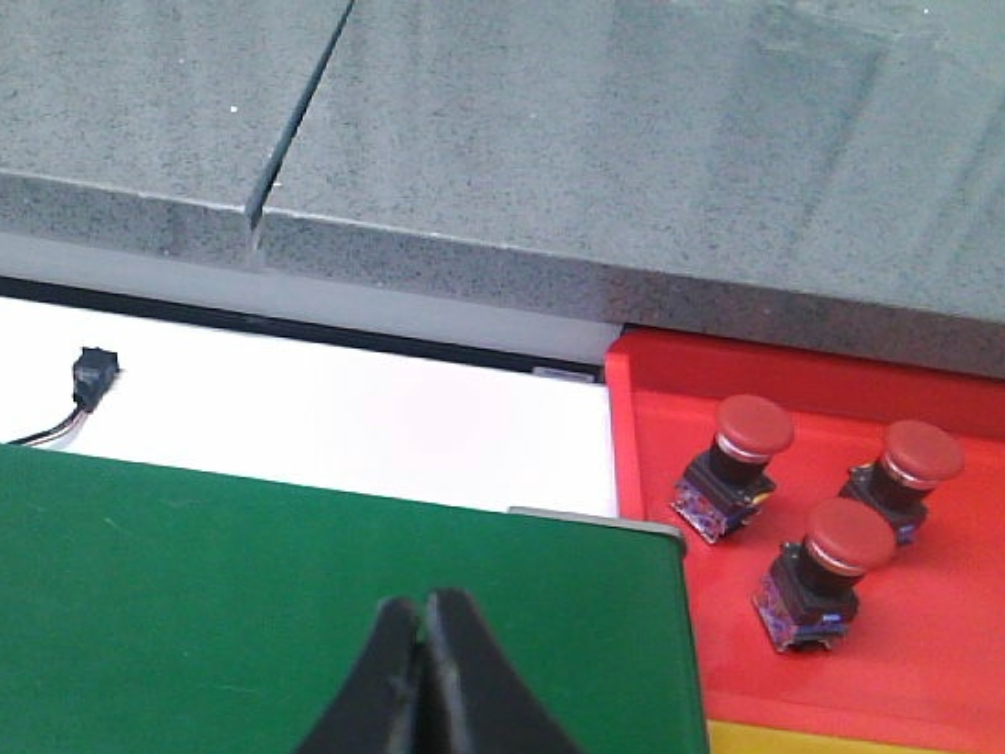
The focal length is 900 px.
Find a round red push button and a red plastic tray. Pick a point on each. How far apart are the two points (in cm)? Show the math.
Round red push button: at (925, 457), depth ≈ 43.2 cm
Red plastic tray: at (917, 677), depth ≈ 43.1 cm
Gap in the image plane ≈ 10.4 cm
Depth gap = 43.2 - 43.1 = 0.1 cm
Distance = √(gap in the image plane² + depth gap²) = √(10.4² + 0.1²) = 10.4 cm
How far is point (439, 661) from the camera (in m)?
0.093
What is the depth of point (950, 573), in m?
0.480
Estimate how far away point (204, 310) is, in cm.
57.3
